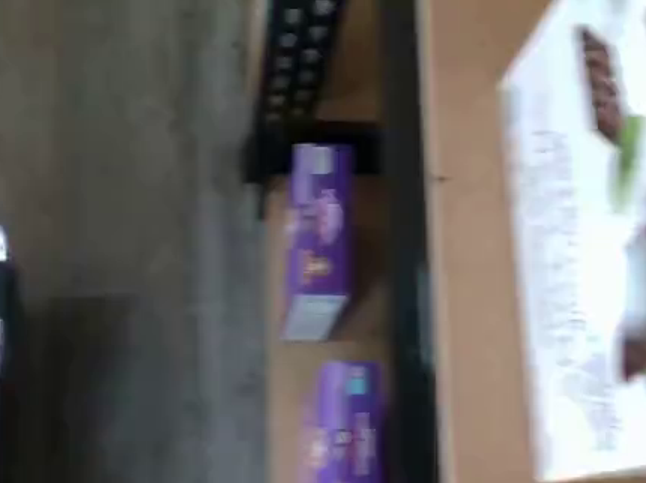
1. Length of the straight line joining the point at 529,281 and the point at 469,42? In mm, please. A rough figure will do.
95 millimetres
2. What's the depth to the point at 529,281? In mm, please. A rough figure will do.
294 millimetres
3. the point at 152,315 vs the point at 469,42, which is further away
the point at 152,315
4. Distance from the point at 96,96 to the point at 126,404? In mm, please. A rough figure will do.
369 millimetres
